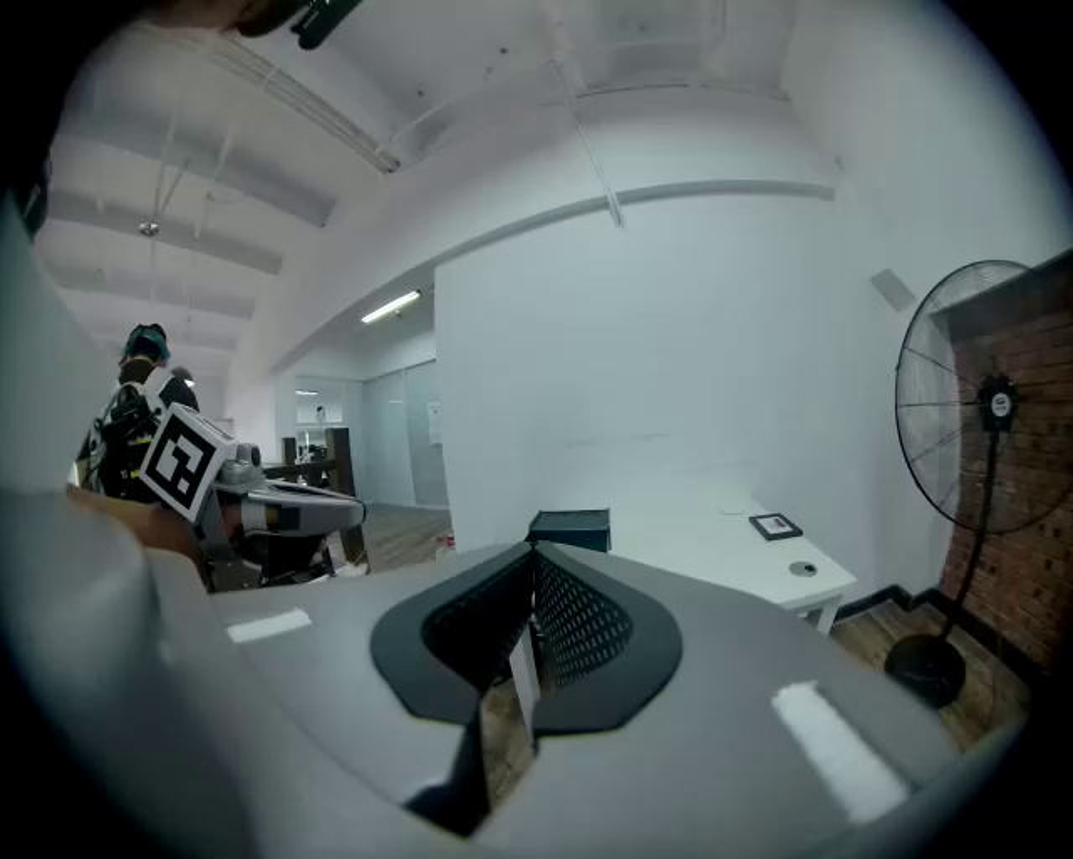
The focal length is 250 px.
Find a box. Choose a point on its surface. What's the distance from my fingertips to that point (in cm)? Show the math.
Where the fingertips would meet: at (522, 543), depth: about 10.7 cm
Box: at (570, 531), depth: about 68.7 cm
Forward = object depth - fingertip depth = 68.7 - 10.7 = 58.0 cm
Right of the fingertips: about 9.9 cm
Down from the fingertips: about 25.2 cm
Straight-line distance = sqrt(forward^2 + right^2 + down^2) = sqrt(58.0^2 + 9.9^2 + 25.2^2) = 64.0 cm
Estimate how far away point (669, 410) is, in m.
0.884
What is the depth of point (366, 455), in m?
4.147
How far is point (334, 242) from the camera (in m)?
1.618
